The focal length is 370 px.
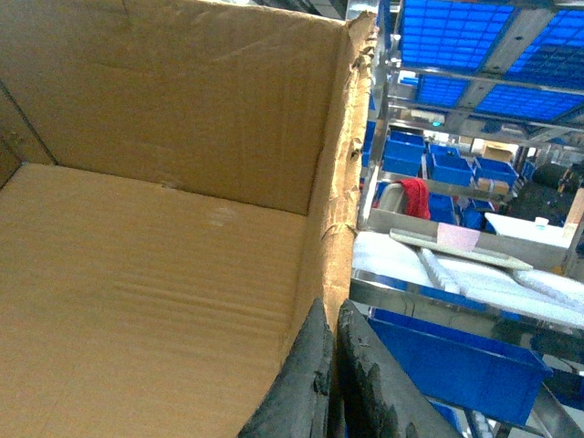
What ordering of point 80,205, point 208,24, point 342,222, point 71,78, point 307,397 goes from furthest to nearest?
point 80,205 → point 71,78 → point 208,24 → point 342,222 → point 307,397

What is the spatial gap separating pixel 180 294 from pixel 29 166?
20.9 centimetres

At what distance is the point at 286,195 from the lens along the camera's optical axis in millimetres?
331

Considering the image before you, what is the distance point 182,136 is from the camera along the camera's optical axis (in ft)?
0.981

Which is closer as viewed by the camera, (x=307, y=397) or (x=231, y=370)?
(x=307, y=397)

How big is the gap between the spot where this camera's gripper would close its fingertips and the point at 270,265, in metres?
0.219

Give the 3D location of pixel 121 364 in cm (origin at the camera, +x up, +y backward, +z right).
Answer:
(-9.8, -25.7, -12.3)

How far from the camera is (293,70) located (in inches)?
9.41

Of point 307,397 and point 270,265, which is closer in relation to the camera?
point 307,397

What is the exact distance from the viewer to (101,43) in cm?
24.6

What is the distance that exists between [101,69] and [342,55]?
0.565 feet

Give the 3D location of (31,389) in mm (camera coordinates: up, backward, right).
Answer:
(-108, -242, -175)

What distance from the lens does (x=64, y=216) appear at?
1.082 ft

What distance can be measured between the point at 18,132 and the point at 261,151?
0.733 feet

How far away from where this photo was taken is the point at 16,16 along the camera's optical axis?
243 millimetres

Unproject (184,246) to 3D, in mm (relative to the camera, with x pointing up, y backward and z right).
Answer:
(-19, -322, -98)

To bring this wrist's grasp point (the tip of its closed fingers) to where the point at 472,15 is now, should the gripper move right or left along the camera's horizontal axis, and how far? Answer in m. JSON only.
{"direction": "right", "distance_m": 0.227}

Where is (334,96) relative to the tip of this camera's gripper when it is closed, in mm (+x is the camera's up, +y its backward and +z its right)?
(104, -128, 14)

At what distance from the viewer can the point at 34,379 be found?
24.6 centimetres

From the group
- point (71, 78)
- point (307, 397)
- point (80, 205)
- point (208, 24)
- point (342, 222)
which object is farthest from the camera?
point (80, 205)

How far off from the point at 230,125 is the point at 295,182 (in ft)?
0.234

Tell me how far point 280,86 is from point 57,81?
0.174 m

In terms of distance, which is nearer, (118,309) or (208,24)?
(208,24)

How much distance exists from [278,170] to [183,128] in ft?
0.270

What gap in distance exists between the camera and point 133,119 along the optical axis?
0.963 feet

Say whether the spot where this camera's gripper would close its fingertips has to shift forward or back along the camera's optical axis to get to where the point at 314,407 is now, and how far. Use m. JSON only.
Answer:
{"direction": "back", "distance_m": 0.037}

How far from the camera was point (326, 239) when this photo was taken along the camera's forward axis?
0.133 meters
